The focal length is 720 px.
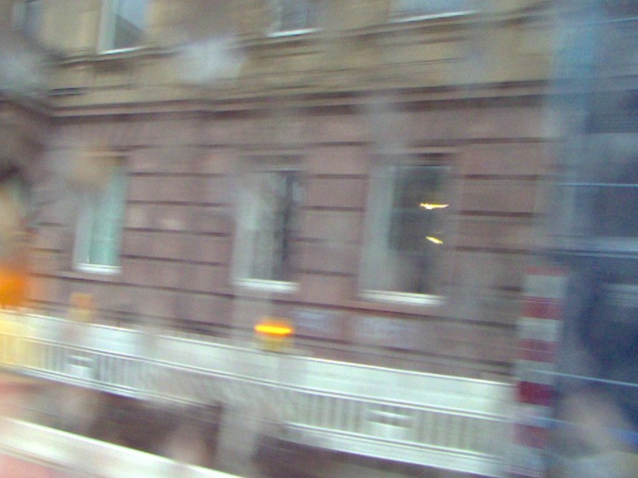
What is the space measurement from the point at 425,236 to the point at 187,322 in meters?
6.16

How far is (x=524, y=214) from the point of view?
8.88 m

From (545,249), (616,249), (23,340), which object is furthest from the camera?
(545,249)

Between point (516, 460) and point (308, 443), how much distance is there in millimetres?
2250

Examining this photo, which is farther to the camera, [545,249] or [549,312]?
[545,249]

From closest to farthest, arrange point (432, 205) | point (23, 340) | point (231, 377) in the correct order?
point (23, 340) → point (231, 377) → point (432, 205)

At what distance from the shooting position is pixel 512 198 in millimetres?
8937

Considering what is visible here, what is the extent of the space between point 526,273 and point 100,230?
741 centimetres

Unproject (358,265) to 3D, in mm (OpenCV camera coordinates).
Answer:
(522, 358, 9758)

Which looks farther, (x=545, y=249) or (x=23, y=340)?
(x=545, y=249)

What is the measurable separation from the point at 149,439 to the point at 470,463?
10.4ft

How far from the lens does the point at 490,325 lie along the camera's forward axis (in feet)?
29.1

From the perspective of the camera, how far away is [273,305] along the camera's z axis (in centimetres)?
1023

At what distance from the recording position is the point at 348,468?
712 centimetres

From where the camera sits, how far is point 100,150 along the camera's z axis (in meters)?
12.1

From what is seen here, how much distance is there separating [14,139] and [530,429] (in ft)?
33.8

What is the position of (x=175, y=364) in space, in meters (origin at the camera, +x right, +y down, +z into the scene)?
(-1.71, 1.43, 8.35)

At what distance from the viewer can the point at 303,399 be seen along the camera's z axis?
7452mm

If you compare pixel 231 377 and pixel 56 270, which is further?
pixel 56 270

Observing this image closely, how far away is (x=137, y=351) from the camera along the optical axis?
868 cm

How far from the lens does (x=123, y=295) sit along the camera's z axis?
11.3m

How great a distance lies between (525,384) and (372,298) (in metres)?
3.01

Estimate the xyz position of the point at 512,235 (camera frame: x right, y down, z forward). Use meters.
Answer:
(2.30, -0.02, 8.92)
